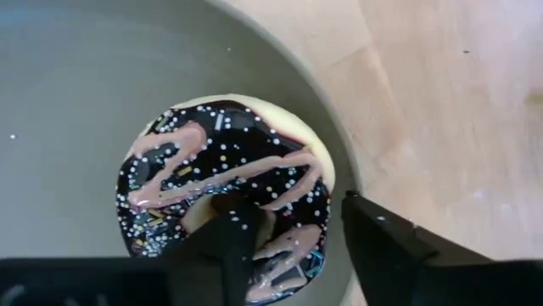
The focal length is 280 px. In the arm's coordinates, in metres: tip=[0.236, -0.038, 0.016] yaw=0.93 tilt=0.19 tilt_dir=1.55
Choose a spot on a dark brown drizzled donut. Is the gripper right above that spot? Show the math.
Dark brown drizzled donut: pixel (242, 141)
Where the gripper would land: (299, 201)
Gap right in the image ≈ -0.023 m
Gap up in the image ≈ 0.027 m
Image right, in the arm's axes = (cos(yaw), sin(yaw)) = (cos(0.93), sin(0.93)) = (0.598, 0.802)
Image up, in the arm's axes = (-sin(yaw), cos(yaw)) = (-0.802, 0.598)
Move = gap right * image right + gap up * image up = -0.023 * (0.598, 0.802) + 0.027 * (-0.802, 0.598) = (-0.035, -0.002) m
Target = tip + move = (0.236, -0.038) + (-0.035, -0.002) = (0.201, -0.040) m
Distance to move = sqrt((-0.035)^2 + (-0.002)^2) = 0.035 m
Lined up (within 0.02 m)? 0.035 >= 0.02, so no
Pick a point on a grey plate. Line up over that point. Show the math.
Grey plate: pixel (106, 59)
Where the gripper would land: (299, 201)
Gap right in the image ≈ -0.073 m
Gap up in the image ≈ 0.054 m
Image right, in the arm's axes = (cos(yaw), sin(yaw)) = (cos(0.93), sin(0.93)) = (0.598, 0.802)
Image up, in the arm's axes = (-sin(yaw), cos(yaw)) = (-0.802, 0.598)
Move = gap right * image right + gap up * image up = -0.073 * (0.598, 0.802) + 0.054 * (-0.802, 0.598) = (-0.087, -0.026) m
Target = tip + move = (0.236, -0.038) + (-0.087, -0.026) = (0.149, -0.064) m
Distance to move = sqrt((-0.087)^2 + (-0.026)^2) = 0.091 m
Lined up before moving (within 0.02 m)? 0.091 >= 0.02, so no
